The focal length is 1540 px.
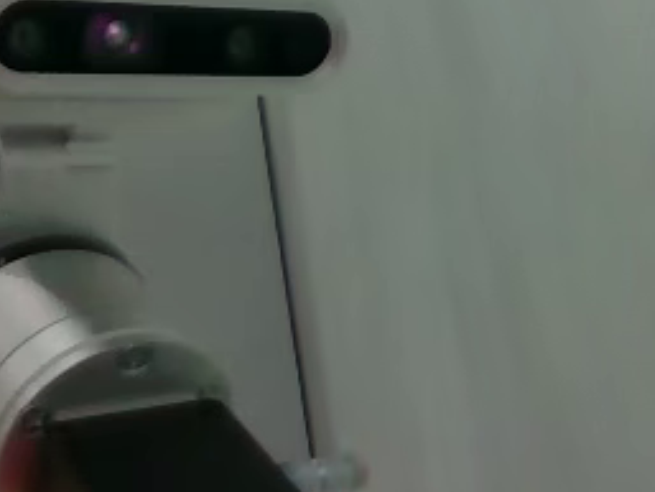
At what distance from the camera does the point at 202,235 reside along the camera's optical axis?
6.556 ft

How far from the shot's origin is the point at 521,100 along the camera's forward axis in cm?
135.1

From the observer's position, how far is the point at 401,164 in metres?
1.627

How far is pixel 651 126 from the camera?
3.796 ft

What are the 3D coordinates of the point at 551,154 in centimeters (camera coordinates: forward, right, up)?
(131.7, 19.3, 7.9)

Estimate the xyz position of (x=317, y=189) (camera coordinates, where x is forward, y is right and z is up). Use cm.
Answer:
(188.2, -1.2, 6.8)

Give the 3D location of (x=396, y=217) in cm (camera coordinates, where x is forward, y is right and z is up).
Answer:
(166.8, 7.4, 3.0)

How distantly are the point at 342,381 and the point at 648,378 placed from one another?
0.750 meters

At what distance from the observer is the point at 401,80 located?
1588mm

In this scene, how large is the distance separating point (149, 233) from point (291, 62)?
1.695 metres

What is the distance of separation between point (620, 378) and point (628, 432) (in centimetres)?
4.6

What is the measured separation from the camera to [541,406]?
55.91 inches

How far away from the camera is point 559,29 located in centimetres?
126.6

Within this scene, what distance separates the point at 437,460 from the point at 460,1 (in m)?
0.534

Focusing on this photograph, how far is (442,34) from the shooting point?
4.855 ft

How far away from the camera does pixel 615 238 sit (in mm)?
1235

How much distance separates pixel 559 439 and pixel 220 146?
74.2cm
